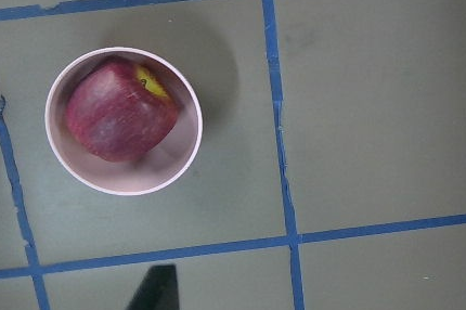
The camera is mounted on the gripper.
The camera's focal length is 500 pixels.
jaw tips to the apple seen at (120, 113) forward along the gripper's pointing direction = 0.208 m
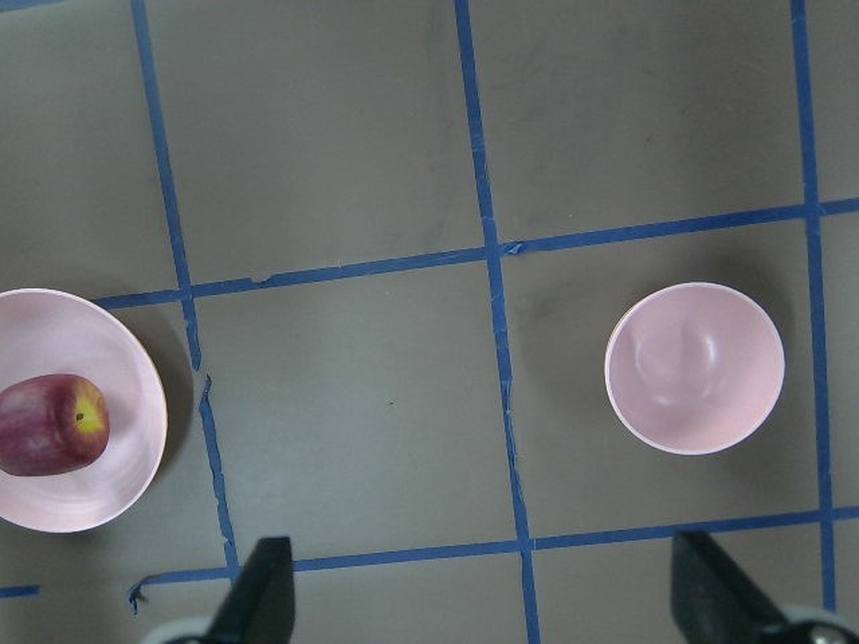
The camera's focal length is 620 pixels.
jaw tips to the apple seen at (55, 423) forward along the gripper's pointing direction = 0.267 m
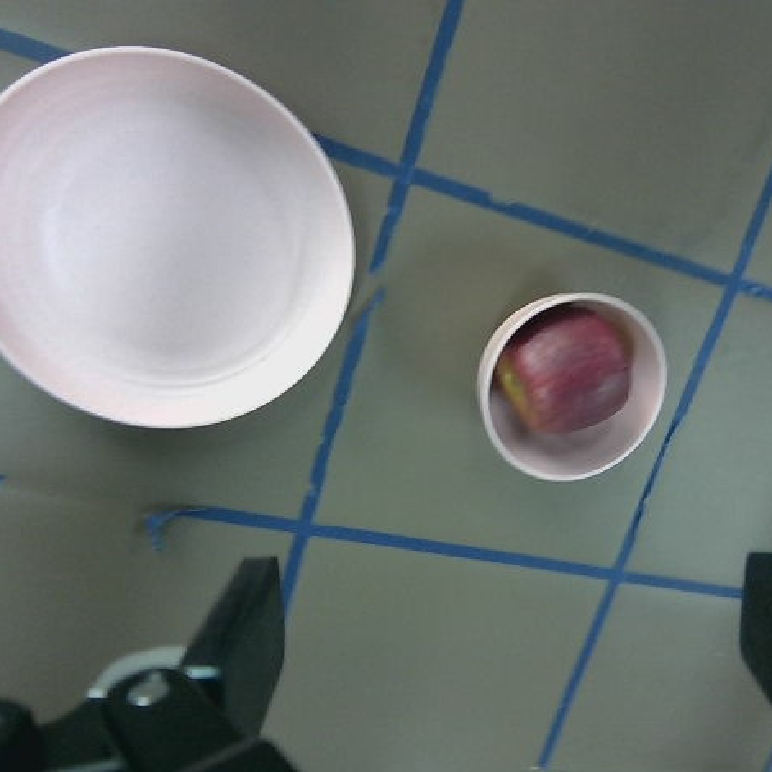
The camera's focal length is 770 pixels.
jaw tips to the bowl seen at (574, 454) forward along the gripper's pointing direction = 0.323 m
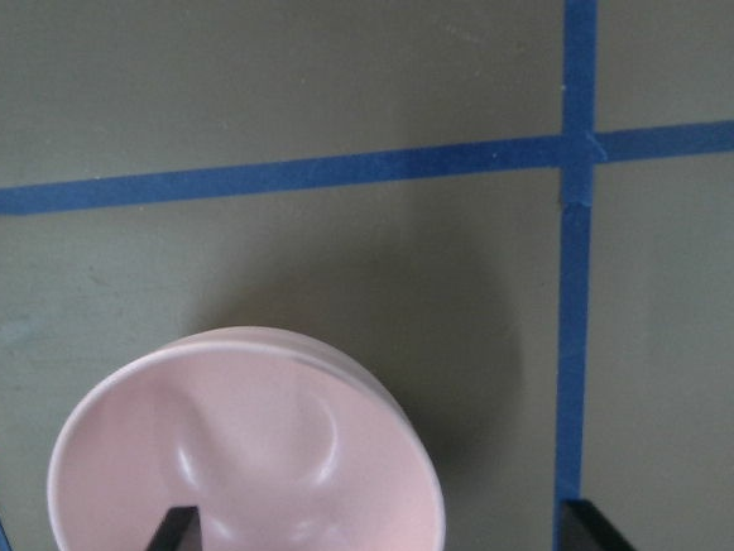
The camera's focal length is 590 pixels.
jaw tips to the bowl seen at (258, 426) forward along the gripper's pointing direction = 0.062 m
